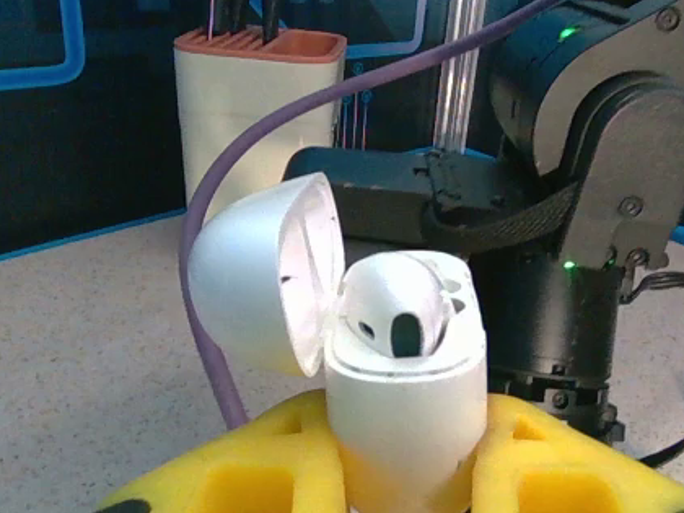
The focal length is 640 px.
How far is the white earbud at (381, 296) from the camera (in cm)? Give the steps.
Actual size ≈ 1.4 cm
Edges: (344, 276), (444, 330)
Apparent size = √((444 - 344)² + (330 - 276)²) = 114 px
Distance from the camera = focal length × actual size / apparent size = 640 × 1.4 / 114 = 7.9 cm
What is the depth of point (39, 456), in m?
0.366
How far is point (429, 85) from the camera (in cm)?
96.2
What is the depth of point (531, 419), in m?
0.079
